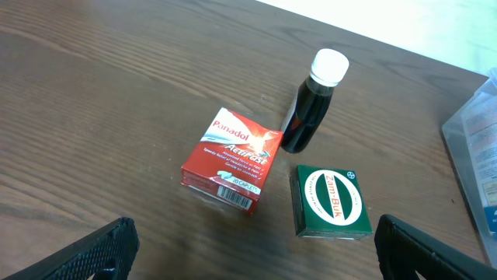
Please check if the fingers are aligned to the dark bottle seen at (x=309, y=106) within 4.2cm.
Nope.
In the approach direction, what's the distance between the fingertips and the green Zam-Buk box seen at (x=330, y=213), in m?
Roughly 0.099m.
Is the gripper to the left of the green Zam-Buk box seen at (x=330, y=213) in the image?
Yep.
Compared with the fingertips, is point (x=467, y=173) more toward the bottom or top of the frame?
Top.
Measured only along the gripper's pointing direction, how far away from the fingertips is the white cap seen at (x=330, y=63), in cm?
Roughly 15.6cm.
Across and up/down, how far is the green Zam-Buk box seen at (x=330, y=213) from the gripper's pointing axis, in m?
Right 0.071m; down 0.083m.
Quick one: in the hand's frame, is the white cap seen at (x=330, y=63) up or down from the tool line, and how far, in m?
Up 0.036m.
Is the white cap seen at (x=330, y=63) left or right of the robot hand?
Right.
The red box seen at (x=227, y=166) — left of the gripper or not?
Yep.
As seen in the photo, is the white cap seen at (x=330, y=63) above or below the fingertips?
Above.
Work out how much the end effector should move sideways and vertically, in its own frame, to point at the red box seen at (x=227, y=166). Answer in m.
Left 0.020m; down 0.047m.
